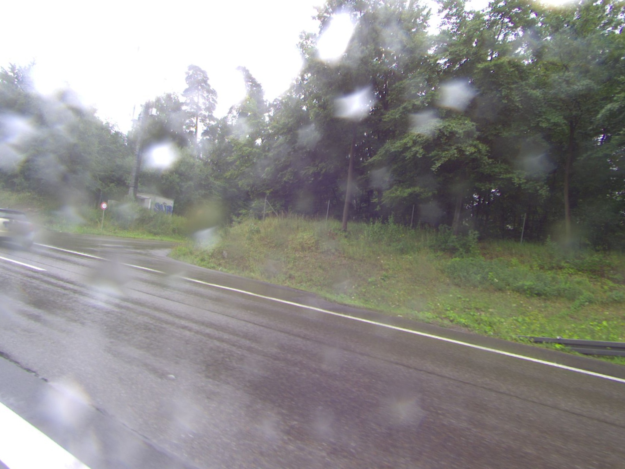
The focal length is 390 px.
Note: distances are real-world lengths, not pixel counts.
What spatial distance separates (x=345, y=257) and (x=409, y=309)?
468cm

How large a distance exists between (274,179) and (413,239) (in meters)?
11.8

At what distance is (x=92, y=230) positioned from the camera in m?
31.3

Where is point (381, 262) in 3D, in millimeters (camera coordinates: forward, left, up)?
(15198, -2731, -1054)

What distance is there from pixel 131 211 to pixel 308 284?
27894 millimetres

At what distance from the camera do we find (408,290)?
13.0 meters

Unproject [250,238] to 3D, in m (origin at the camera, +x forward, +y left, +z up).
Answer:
(19.52, 3.13, -0.18)

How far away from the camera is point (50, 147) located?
33819 millimetres

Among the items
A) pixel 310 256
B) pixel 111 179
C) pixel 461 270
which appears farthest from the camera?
pixel 111 179

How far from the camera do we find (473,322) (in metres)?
10.7

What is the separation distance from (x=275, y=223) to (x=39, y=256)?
1187 cm

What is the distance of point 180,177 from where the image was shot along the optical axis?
49821mm

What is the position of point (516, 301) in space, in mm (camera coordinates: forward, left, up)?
(12008, -6325, -2014)

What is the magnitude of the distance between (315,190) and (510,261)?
1313 centimetres

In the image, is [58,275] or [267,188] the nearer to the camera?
[58,275]

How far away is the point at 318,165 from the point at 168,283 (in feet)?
45.4

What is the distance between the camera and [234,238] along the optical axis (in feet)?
66.4

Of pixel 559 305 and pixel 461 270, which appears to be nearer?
pixel 559 305

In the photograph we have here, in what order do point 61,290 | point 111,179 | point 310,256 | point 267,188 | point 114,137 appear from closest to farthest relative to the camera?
point 61,290, point 310,256, point 267,188, point 111,179, point 114,137

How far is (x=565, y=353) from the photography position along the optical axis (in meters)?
8.94

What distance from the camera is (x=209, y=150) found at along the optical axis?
61576 mm

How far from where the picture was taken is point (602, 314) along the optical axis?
11.0 meters

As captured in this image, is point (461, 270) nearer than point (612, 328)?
No
